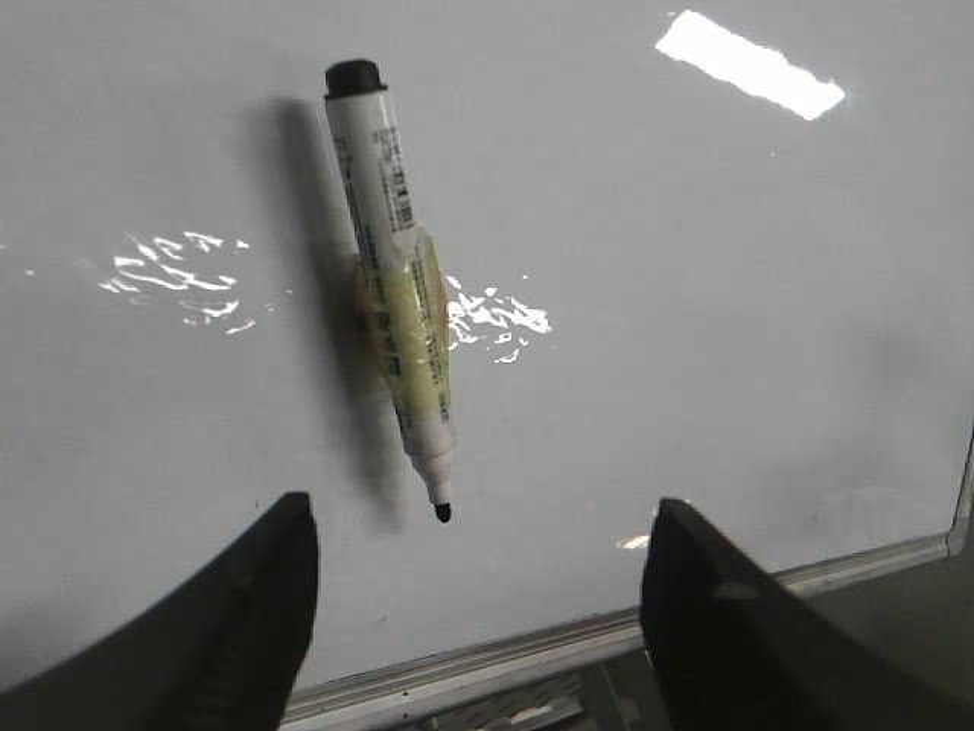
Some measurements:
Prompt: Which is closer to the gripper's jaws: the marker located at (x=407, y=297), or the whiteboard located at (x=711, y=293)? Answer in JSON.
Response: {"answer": "marker"}

